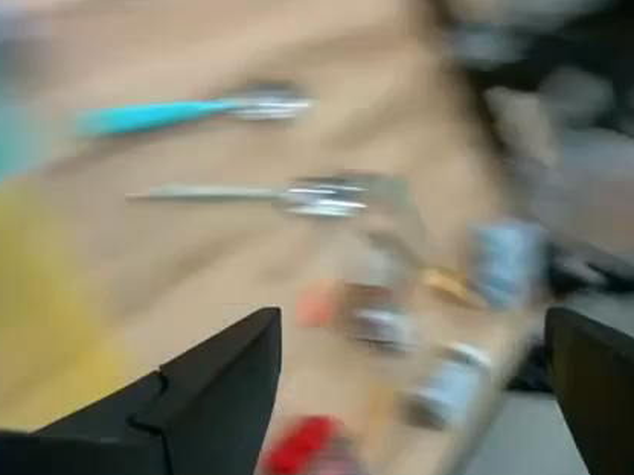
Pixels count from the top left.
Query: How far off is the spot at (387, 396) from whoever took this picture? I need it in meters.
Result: 0.540 m.
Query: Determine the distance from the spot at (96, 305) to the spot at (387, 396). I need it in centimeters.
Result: Estimated: 31.4 cm.
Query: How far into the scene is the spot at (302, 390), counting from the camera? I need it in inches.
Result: Somewhere near 18.7 in.
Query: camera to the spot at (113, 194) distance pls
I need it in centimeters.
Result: About 39.5 cm from the camera.
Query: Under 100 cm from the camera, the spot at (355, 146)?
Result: Yes.
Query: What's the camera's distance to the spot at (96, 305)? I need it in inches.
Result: Roughly 14.9 in from the viewpoint.
